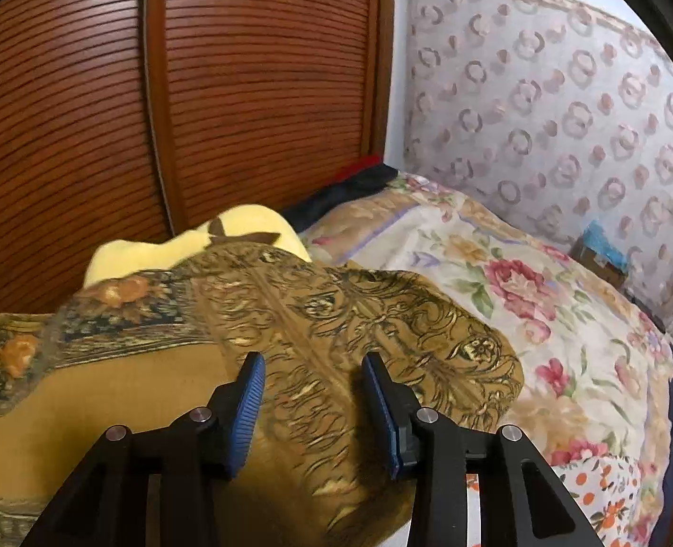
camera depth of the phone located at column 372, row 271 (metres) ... not in view
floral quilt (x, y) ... column 509, row 294
